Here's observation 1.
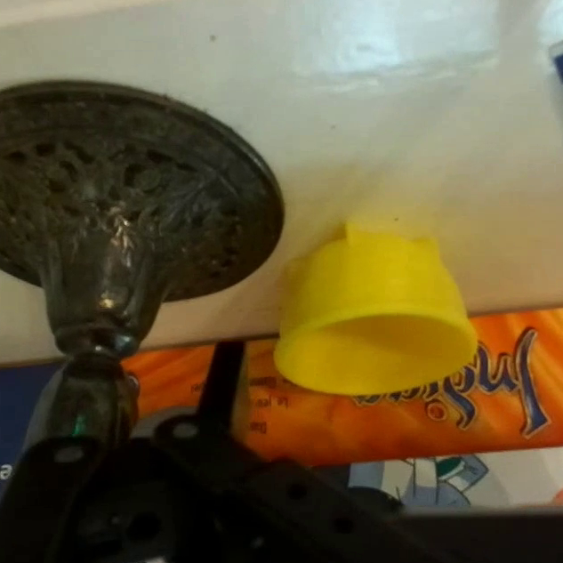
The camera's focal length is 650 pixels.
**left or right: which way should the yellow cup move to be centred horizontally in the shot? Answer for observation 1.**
left

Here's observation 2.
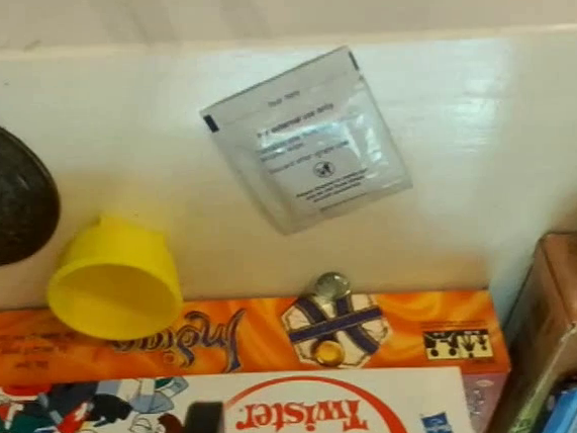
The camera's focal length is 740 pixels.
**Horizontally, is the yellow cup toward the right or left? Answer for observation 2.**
left

